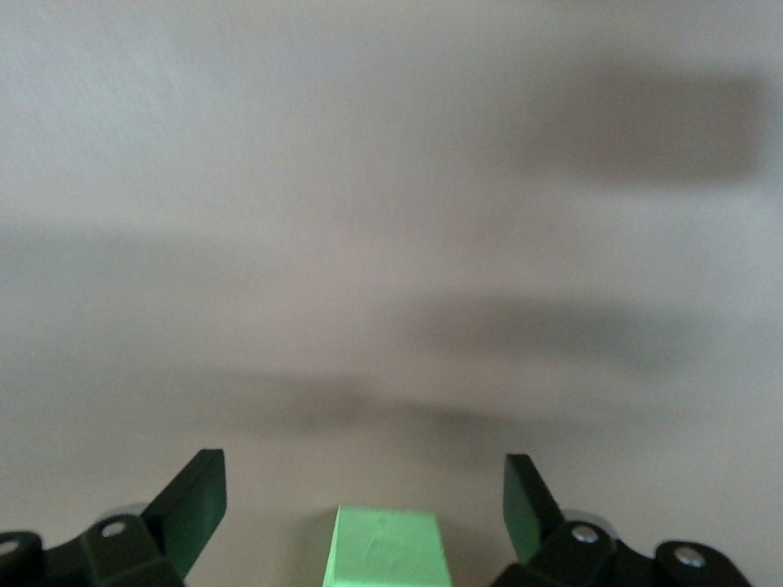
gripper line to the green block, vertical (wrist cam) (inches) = 3.1 down
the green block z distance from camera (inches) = 10.0
